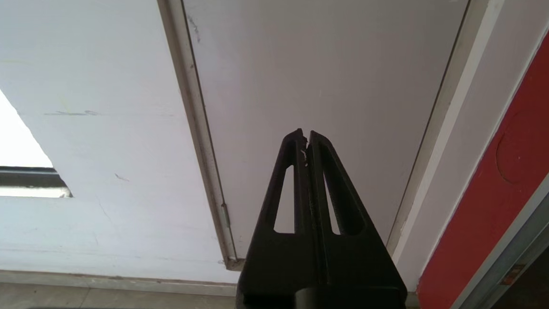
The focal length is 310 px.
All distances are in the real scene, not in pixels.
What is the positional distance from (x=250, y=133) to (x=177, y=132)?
0.169m

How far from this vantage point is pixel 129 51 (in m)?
0.600

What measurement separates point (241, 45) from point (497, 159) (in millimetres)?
565

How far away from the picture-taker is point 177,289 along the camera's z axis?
120.9 cm

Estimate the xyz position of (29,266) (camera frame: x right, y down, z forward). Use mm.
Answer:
(-967, 444, 1227)

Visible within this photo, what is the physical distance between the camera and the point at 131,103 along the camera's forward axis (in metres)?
0.676

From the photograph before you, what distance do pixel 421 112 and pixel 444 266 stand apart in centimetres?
46.5

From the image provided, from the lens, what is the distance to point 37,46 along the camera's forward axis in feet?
2.002

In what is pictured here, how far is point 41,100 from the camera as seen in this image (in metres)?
0.693

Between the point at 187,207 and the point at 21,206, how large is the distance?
54.1 cm

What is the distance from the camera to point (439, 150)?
694mm

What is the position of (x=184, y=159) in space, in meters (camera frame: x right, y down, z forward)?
(-0.223, 0.012, 0.770)

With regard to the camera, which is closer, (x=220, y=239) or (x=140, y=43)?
(x=140, y=43)

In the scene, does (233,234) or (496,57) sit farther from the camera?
(233,234)

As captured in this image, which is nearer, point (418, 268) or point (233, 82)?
point (233, 82)

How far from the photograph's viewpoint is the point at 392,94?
638 mm

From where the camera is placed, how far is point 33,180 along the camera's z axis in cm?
94.3

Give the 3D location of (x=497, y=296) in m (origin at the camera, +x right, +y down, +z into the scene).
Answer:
(0.523, 0.332, 0.711)

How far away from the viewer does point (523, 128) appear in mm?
551

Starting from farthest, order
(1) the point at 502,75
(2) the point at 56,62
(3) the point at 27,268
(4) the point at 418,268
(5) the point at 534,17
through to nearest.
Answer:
(3) the point at 27,268
(4) the point at 418,268
(2) the point at 56,62
(1) the point at 502,75
(5) the point at 534,17

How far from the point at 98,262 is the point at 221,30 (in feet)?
3.340

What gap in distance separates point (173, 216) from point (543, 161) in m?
0.875

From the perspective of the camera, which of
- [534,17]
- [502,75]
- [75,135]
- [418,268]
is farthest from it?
[418,268]
